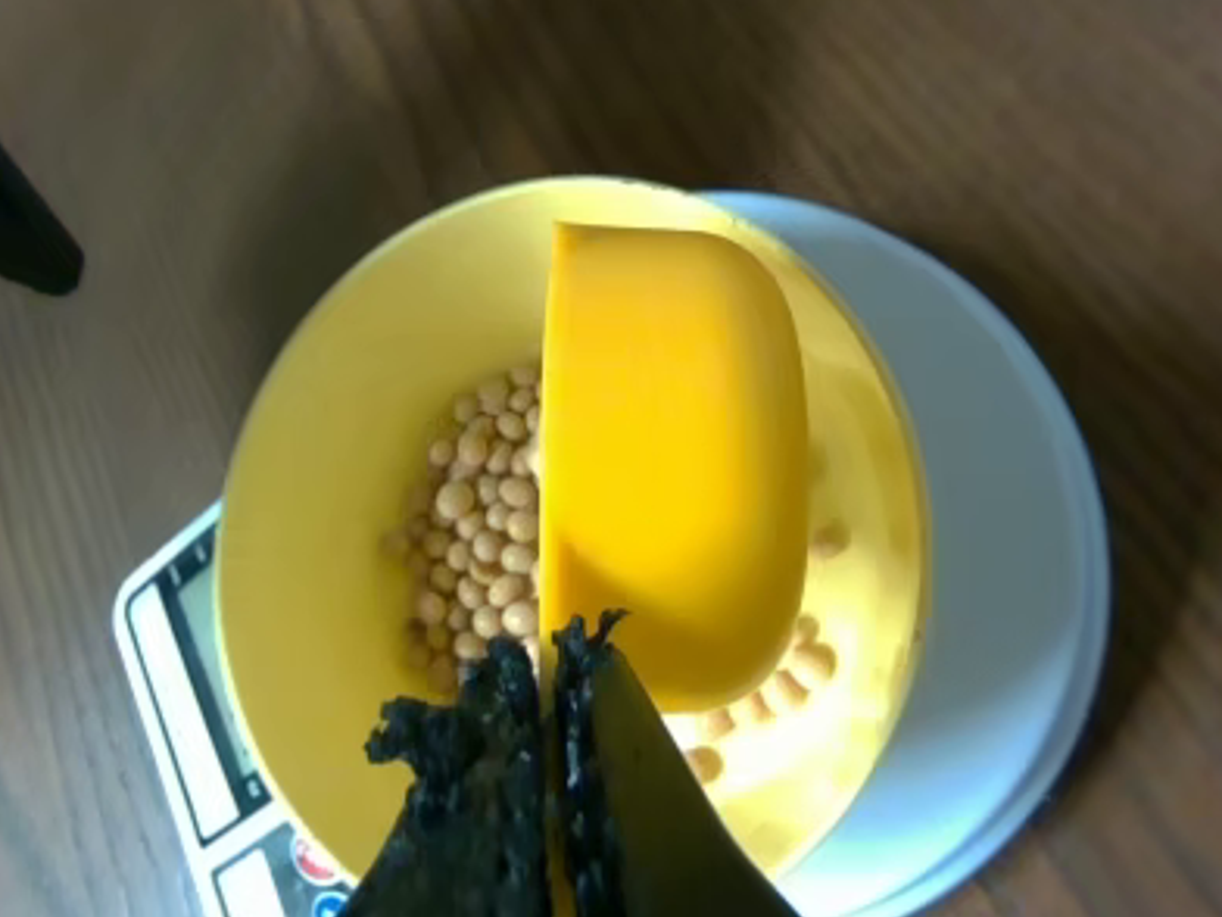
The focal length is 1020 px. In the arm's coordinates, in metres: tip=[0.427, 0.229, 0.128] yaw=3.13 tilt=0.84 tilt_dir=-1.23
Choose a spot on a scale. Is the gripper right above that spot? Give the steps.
Scale: pixel (1008, 672)
Going straight down, the gripper lands at: (705, 744)
Gap right in the image ≈ 0.050 m
Gap up in the image ≈ 0.012 m
Image right, in the arm's axes = (cos(yaw), sin(yaw)) = (cos(3.13), sin(3.13)) = (-1.000, 0.012)
Image up, in the arm's axes = (-sin(yaw), cos(yaw)) = (-0.012, -1.000)
Move = gap right × image right + gap up × image up = 0.050 × (-1.000, 0.012) + 0.012 × (-0.012, -1.000) = (-0.050, -0.011) m
Target = tip + move = (0.427, 0.229) + (-0.050, -0.011) = (0.377, 0.218) m
Distance to move = √((-0.050)² + (-0.011)²) = 0.051 m
Lined up (within 0.02 m)? 0.051 ≥ 0.02, so no
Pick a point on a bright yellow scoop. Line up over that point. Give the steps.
Bright yellow scoop: pixel (674, 494)
Going straight down, the gripper lands at: (705, 744)
Gap right in the image ≈ 0.013 m, ignoring height (the point only appears left of the landing spot because of the viewpoint)
Gap up in the image ≈ 0.026 m
Image right, in the arm's axes = (cos(yaw), sin(yaw)) = (cos(3.13), sin(3.13)) = (-1.000, 0.012)
Image up, in the arm's axes = (-sin(yaw), cos(yaw)) = (-0.012, -1.000)
Move = gap right × image right + gap up × image up = 0.013 × (-1.000, 0.012) + 0.026 × (-0.012, -1.000) = (-0.013, -0.026) m
Target = tip + move = (0.427, 0.229) + (-0.013, -0.026) = (0.414, 0.203) m
Distance to move = √((-0.013)² + (-0.026)²) = 0.029 m
Lined up already (within 0.02 m)? 0.029 ≥ 0.02, so no
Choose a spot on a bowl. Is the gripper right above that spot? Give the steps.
Bowl: pixel (425, 322)
Going straight down, the gripper lands at: (705, 744)
Gap right in the image ≈ -0.044 m
Gap up in the image ≈ 0.074 m
Image right, in the arm's axes = (cos(yaw), sin(yaw)) = (cos(3.13), sin(3.13)) = (-1.000, 0.012)
Image up, in the arm's axes = (-sin(yaw), cos(yaw)) = (-0.012, -1.000)
Move = gap right × image right + gap up × image up = -0.044 × (-1.000, 0.012) + 0.074 × (-0.012, -1.000) = (0.043, -0.075) m
Target = tip + move = (0.427, 0.229) + (0.043, -0.075) = (0.470, 0.154) m
Distance to move = √(0.043² + (-0.075)²) = 0.086 m
Lined up (within 0.02 m)? 0.086 ≥ 0.02, so no
